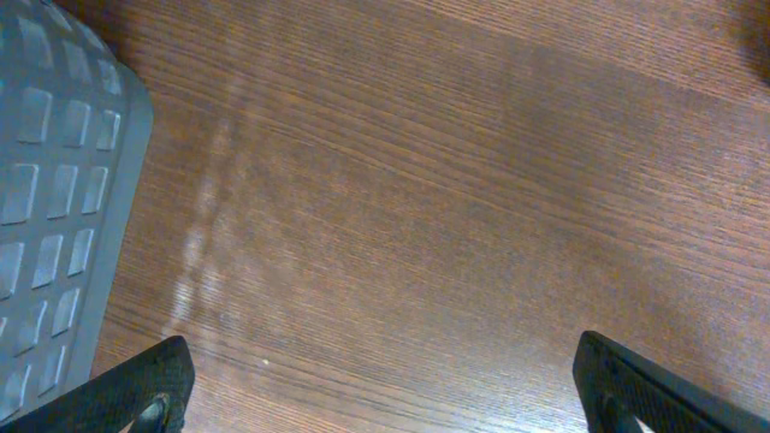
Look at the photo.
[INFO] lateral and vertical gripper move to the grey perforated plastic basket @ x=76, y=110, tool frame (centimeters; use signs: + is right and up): [-15, 4]
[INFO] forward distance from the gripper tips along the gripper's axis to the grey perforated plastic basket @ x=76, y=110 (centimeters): 12
